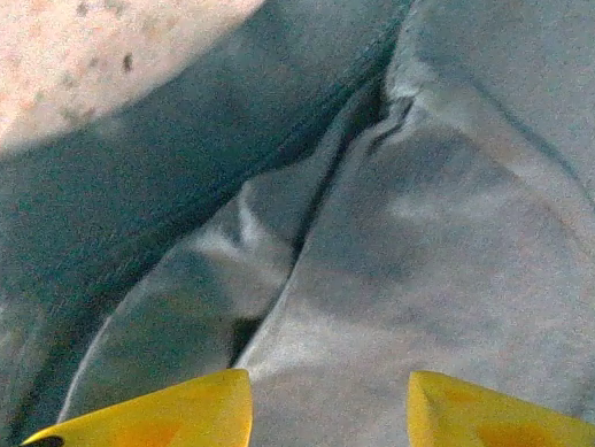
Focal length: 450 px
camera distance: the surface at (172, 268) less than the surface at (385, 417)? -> yep
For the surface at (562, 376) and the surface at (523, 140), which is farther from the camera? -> the surface at (562, 376)
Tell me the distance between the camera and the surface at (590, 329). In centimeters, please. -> roughly 15.9 cm
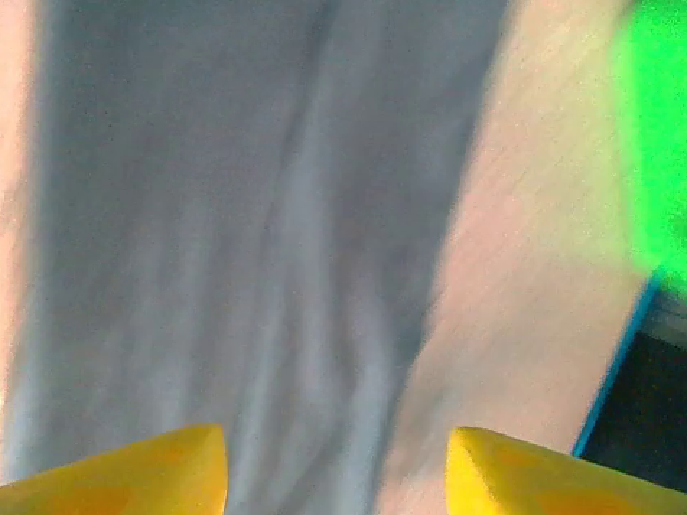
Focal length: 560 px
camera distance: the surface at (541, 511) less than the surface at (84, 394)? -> yep
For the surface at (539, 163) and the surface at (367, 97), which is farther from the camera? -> the surface at (539, 163)
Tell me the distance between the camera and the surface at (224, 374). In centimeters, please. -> roughly 25.8 cm
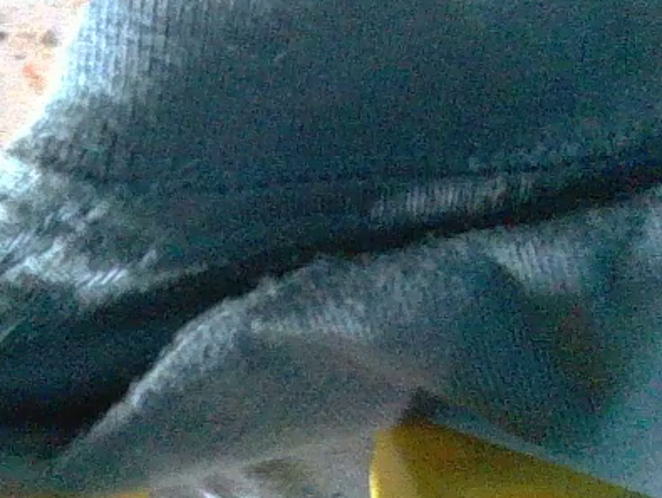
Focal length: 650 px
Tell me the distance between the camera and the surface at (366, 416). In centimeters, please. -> roughly 8.6 cm
